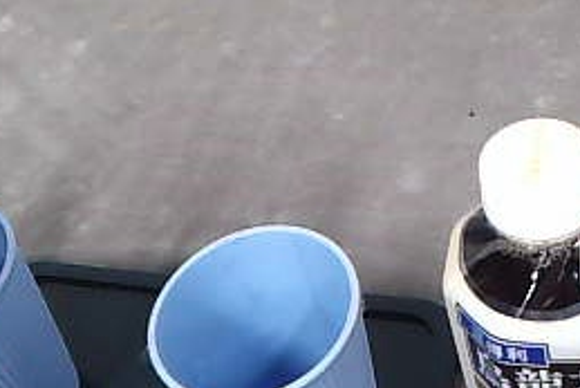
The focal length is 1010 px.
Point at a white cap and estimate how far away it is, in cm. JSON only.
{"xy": [540, 182], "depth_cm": 25.9}
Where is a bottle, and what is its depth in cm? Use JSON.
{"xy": [549, 272], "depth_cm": 27.1}
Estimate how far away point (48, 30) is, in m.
0.71
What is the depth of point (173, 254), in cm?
54.9
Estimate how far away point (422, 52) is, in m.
0.61
